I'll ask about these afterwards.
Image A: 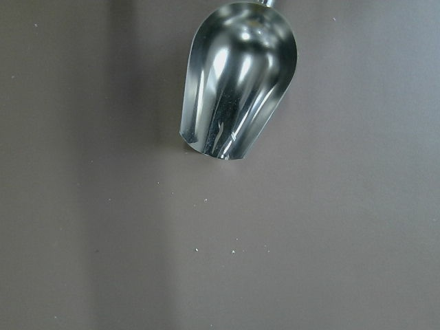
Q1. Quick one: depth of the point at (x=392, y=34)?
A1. 0.323 m.

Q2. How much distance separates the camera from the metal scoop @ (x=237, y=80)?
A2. 0.300 m.

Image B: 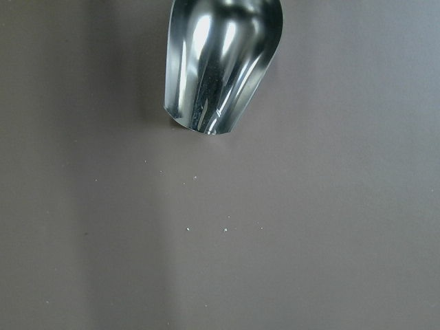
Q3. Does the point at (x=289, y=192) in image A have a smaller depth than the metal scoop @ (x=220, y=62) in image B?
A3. No.

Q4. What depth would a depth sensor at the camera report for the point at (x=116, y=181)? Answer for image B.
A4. 0.325 m.

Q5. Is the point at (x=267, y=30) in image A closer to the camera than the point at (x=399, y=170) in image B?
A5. Yes.

